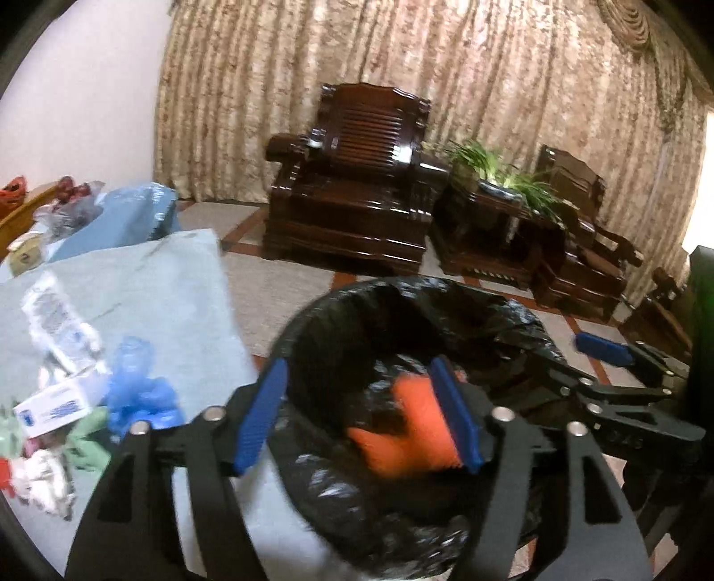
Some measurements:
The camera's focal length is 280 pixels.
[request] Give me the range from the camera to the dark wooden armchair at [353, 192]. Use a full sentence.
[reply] Looking through the camera, the dark wooden armchair at [353, 192] is about 132.8 cm away.
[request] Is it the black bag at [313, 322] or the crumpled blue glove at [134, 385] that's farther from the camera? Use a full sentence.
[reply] Between the black bag at [313, 322] and the crumpled blue glove at [134, 385], the object deeper in the scene is the black bag.
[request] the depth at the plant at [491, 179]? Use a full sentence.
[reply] Along the camera's viewing axis, the plant at [491, 179] is 132.2 cm out.
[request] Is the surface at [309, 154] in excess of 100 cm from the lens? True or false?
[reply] true
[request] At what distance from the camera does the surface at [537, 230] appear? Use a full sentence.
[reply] The surface at [537, 230] has a depth from the camera of 142.3 cm.
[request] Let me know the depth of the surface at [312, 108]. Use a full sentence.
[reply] The estimated depth of the surface at [312, 108] from the camera is 156.6 cm.
